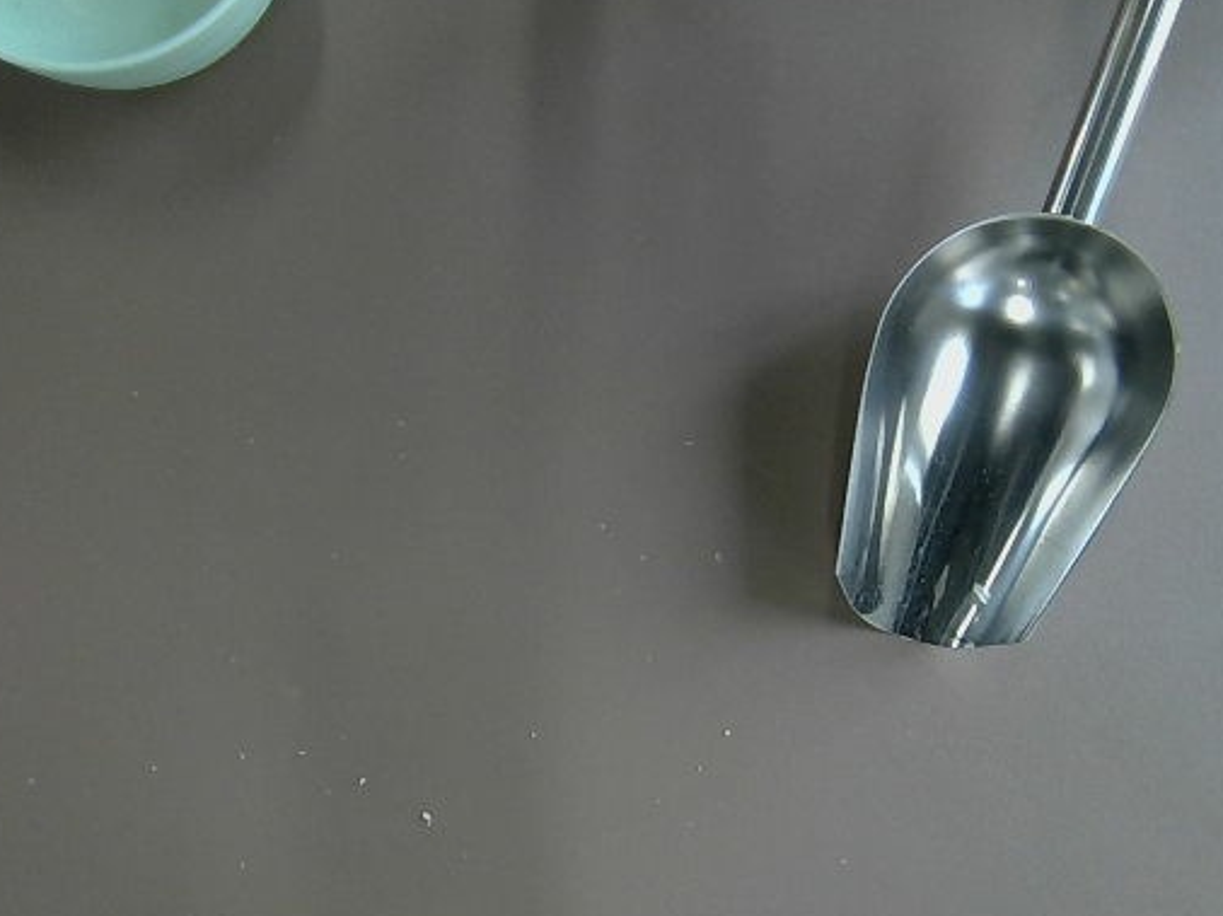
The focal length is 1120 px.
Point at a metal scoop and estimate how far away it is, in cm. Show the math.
Position in the image: (1011, 438)
Opposite edges: (912, 266), (1174, 335)
Apparent size = √((1174 − 912)² + (335 − 266)²) = 271 px
Real size ≈ 8.5 cm
Depth = focal length × real size ÷ apparent size = 1120 × 8.5 ÷ 271 = 35.1 cm
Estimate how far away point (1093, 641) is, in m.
0.397
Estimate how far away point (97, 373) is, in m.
0.413
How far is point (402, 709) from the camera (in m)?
0.406
